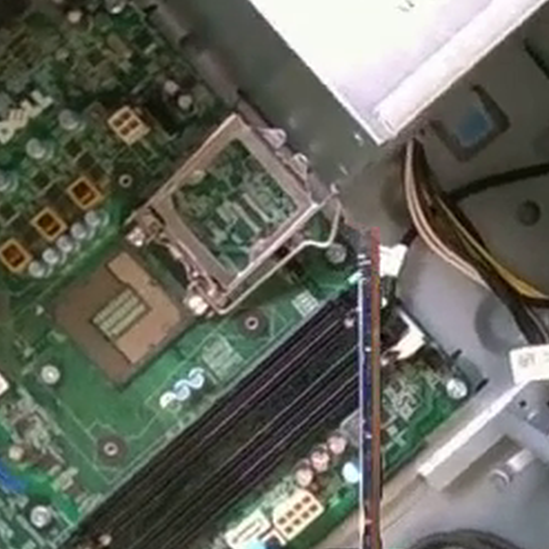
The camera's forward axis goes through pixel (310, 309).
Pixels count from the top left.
I need the 3D location of the square processor socket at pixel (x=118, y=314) in the camera's coordinate frame (x right, y forward, z up). What is it in inches? (-3.0, 13.6, -0.1)
